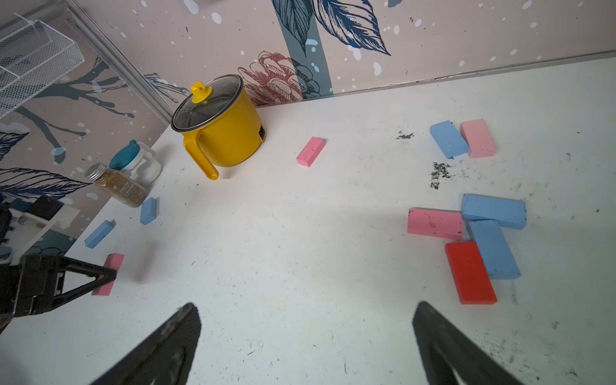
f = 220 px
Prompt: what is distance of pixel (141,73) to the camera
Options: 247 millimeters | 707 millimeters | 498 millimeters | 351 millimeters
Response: 707 millimeters

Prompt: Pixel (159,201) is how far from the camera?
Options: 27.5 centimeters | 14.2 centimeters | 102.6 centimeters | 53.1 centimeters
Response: 53.1 centimeters

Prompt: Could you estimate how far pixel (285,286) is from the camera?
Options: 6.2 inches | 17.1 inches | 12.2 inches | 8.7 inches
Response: 12.2 inches

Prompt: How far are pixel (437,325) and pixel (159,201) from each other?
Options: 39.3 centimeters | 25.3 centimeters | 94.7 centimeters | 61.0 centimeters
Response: 61.0 centimeters

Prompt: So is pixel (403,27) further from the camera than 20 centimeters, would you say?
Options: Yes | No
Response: Yes

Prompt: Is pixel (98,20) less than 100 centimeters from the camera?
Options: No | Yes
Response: Yes

